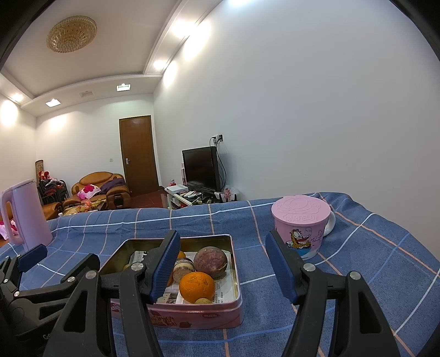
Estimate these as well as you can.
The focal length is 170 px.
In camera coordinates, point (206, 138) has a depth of 75.9 inches.
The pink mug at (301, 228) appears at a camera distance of 8.8 inches.
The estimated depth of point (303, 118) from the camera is 35.1 inches.
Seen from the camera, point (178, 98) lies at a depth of 96.8 inches.
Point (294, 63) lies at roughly 31.2 inches from the camera.
